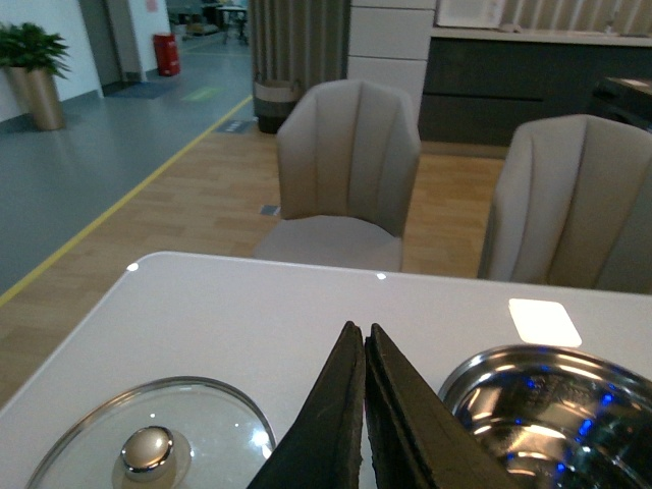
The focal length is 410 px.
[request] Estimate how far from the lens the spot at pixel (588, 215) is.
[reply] The depth is 41.1 in.
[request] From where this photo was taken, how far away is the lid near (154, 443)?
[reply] Roughly 14.4 in.
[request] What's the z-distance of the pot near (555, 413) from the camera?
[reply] Close to 14.3 in.
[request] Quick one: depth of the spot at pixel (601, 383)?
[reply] 13.8 in from the camera.
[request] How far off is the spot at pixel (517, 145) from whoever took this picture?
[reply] Around 40.7 in.
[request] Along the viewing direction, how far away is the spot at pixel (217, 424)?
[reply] Depth: 17.8 in.
